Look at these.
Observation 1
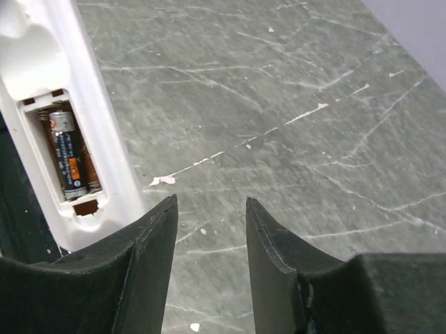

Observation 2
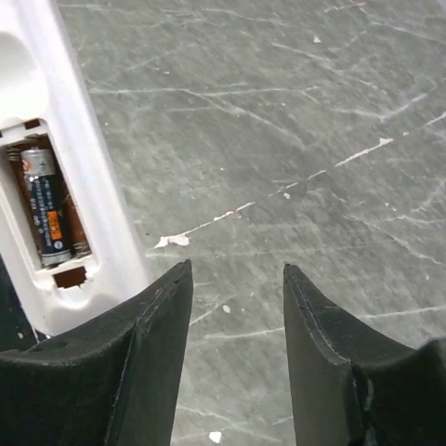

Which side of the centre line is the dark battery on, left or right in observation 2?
Left.
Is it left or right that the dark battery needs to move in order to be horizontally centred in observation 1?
Right.
